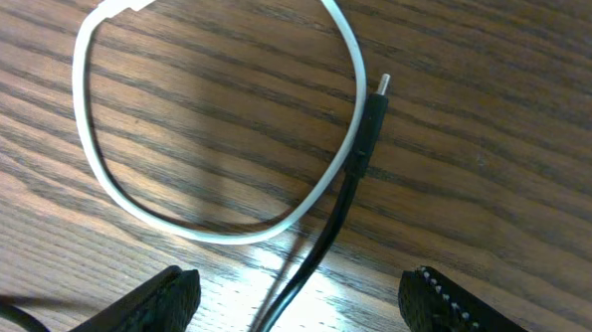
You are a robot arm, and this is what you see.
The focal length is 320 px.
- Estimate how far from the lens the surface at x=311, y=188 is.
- 0.112 m
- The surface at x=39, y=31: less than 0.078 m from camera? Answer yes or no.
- no
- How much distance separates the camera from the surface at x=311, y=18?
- 0.104 m
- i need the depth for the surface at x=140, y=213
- 0.119 m
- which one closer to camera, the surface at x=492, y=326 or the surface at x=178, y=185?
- the surface at x=492, y=326
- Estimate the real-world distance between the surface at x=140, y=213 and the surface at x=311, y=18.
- 0.091 m
